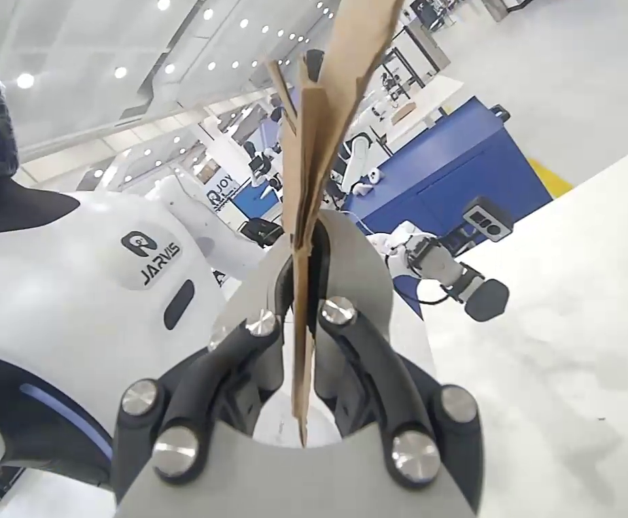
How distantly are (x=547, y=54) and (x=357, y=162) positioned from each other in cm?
260.6

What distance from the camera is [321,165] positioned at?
0.088 m

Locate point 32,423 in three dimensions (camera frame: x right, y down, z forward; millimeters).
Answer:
(-226, 135, 241)

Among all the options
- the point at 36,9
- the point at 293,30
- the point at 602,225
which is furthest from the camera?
the point at 293,30

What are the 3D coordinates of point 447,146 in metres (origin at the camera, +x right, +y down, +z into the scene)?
(0.463, -0.388, 1.103)

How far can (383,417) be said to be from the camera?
2.76 inches

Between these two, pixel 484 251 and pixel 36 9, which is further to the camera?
pixel 36 9

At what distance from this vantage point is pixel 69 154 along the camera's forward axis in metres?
4.179

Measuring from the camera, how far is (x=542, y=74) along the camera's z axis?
2.943 m

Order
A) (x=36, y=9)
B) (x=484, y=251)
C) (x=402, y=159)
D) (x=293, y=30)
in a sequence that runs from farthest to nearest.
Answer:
(x=293, y=30) → (x=36, y=9) → (x=402, y=159) → (x=484, y=251)

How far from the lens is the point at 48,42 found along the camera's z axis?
2829mm

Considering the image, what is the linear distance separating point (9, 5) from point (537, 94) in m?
4.764

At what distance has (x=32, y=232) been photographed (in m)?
0.268

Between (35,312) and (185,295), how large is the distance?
0.145 meters

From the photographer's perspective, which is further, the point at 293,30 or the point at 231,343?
the point at 293,30

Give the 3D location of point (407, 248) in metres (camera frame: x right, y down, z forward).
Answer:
(0.141, -0.019, 0.490)

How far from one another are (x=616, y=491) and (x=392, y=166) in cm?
116.6

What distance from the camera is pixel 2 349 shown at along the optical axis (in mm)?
217

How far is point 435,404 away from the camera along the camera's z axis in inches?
2.94

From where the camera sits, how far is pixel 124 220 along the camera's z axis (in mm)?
326

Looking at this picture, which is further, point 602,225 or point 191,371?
point 602,225

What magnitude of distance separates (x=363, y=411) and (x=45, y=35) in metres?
4.487

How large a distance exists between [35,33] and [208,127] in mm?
3067
